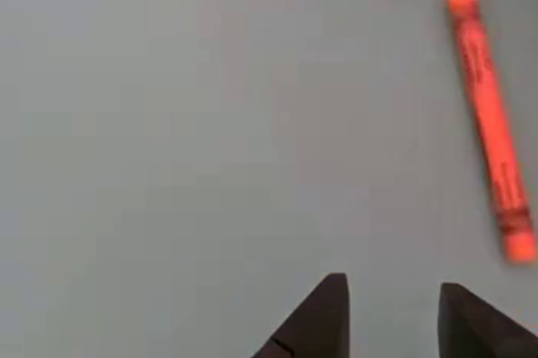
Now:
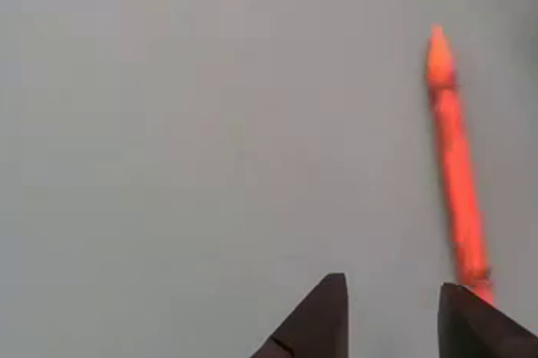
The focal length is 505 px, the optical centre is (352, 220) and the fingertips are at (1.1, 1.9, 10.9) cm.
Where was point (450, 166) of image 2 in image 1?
[479, 97]
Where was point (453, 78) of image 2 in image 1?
[475, 6]
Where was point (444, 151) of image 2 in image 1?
[472, 83]
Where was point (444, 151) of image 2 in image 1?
[472, 83]
